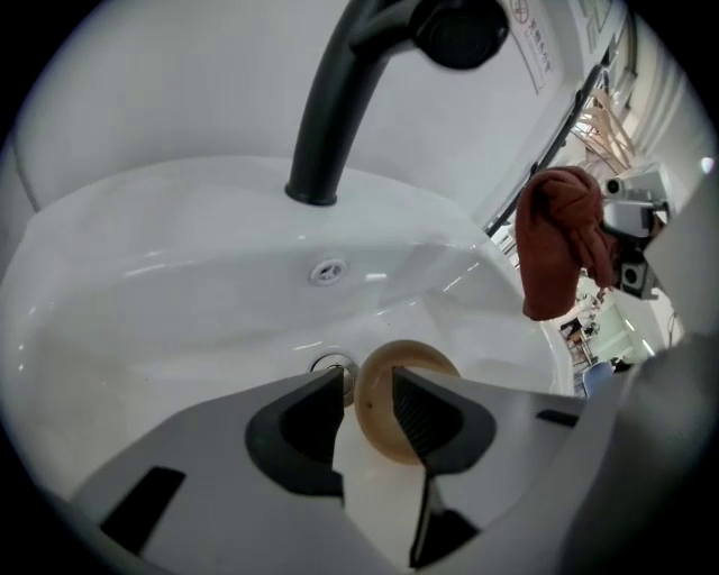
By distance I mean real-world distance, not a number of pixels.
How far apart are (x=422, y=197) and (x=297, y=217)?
22.0 cm

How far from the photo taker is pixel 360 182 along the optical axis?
0.18m

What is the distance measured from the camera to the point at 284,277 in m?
0.12

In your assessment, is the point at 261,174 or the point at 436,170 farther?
the point at 436,170

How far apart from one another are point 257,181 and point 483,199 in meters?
0.52

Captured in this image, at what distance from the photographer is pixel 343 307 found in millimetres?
189

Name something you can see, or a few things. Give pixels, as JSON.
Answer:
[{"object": "bowl", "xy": [393, 444]}, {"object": "drain", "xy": [331, 362]}]

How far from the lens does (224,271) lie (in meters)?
0.09

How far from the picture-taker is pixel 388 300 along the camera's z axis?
23.5 centimetres

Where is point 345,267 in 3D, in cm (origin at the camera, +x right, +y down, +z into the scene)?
(-1.5, -1.5, 14.7)

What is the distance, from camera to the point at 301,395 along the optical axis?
0.06m

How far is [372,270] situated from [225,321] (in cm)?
14.2

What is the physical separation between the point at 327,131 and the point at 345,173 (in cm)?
10.1

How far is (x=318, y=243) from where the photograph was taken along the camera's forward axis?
4.68 inches

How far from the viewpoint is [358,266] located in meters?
0.15

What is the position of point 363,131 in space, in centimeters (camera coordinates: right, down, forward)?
(0.2, -20.0, 17.7)

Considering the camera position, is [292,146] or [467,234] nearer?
[292,146]

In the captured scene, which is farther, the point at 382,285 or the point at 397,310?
the point at 397,310
